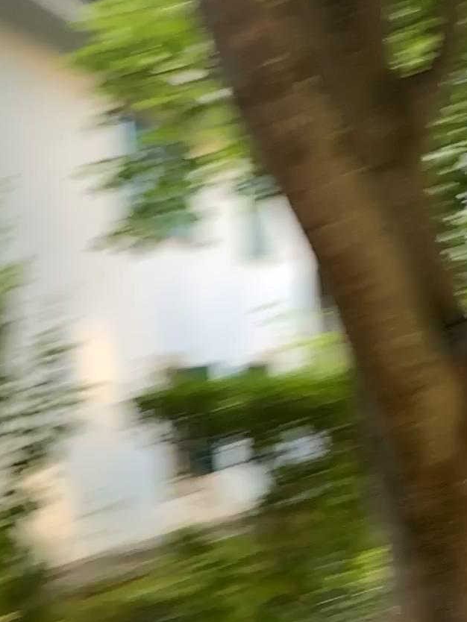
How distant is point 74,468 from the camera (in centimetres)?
454

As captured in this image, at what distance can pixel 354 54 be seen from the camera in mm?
2638

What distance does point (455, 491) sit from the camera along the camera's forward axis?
338cm

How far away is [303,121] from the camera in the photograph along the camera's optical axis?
8.53 feet

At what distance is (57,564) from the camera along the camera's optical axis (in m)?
4.54

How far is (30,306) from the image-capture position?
472 cm

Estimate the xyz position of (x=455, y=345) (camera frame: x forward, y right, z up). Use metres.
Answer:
(2.94, 0.55, -0.09)

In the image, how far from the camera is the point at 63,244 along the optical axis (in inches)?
193

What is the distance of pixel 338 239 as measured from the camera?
9.07 ft

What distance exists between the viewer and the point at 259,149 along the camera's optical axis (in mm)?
2666
